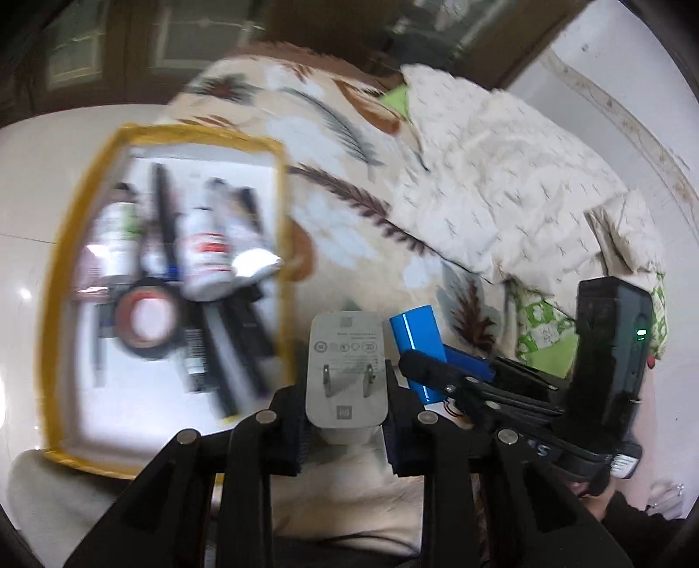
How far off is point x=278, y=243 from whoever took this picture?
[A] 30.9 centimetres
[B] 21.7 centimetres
B
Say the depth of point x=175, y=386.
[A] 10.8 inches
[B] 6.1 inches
B
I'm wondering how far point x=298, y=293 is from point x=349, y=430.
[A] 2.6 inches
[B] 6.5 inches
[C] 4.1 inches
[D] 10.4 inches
B
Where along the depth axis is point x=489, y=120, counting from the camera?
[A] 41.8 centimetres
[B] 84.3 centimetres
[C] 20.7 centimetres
A
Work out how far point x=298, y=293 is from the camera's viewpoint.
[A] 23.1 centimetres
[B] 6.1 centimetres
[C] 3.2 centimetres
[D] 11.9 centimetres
A
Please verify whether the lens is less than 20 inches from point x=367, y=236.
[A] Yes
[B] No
A
